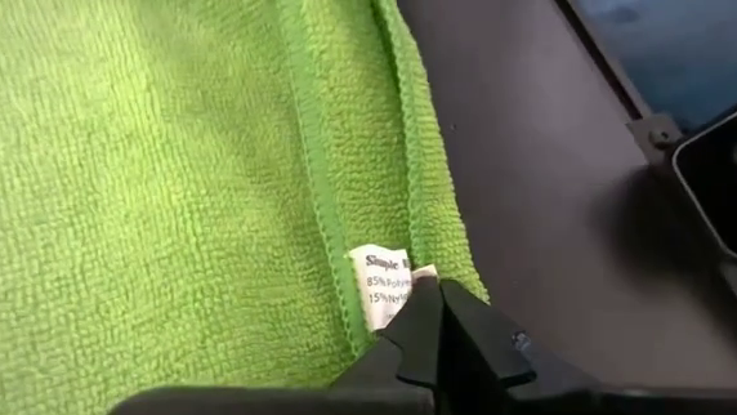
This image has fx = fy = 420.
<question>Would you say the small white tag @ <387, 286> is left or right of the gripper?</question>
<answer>left</answer>
